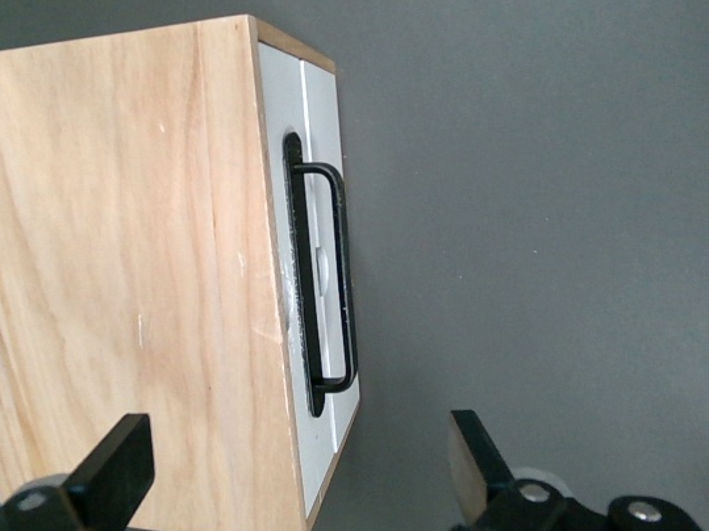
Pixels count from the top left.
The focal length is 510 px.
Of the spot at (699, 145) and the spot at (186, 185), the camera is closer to the spot at (186, 185).
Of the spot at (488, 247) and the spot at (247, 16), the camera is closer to the spot at (247, 16).
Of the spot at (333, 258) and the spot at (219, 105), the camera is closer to the spot at (219, 105).
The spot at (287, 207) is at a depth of 0.329 m.
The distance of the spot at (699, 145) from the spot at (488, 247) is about 0.191 m.
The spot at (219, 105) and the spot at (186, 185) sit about 0.052 m from each other.
